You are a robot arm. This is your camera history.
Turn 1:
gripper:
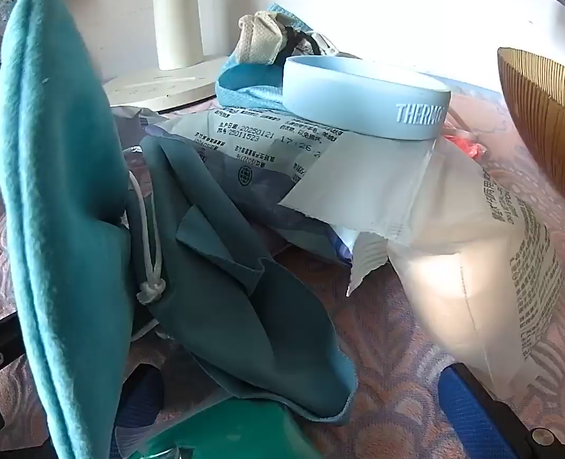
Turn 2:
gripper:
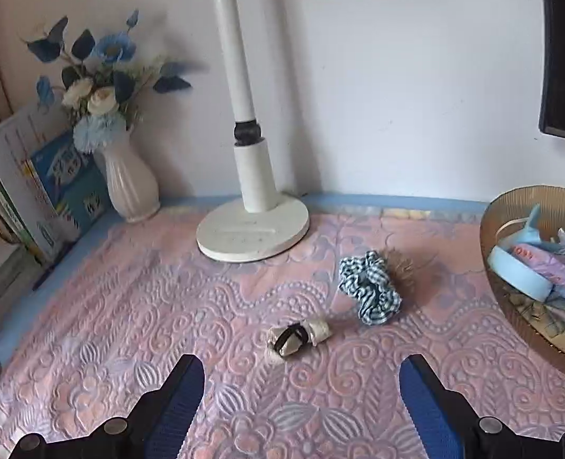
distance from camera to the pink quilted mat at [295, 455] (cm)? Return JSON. {"answer_cm": 20.0}
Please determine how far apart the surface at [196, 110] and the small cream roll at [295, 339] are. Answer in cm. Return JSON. {"answer_cm": 39.7}
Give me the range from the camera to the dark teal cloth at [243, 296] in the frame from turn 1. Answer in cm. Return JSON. {"answer_cm": 10.1}
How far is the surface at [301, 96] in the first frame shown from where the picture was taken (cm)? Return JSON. {"answer_cm": 11.1}
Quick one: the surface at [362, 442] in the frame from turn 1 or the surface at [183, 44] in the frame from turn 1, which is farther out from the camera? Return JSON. {"answer": "surface at [183, 44] in the frame from turn 1"}
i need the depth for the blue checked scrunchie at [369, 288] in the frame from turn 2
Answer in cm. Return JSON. {"answer_cm": 29.4}
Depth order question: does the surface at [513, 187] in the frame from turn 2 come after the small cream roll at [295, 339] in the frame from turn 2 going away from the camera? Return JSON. {"answer": true}
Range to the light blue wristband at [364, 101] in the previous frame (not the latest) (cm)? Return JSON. {"answer_cm": 9.8}
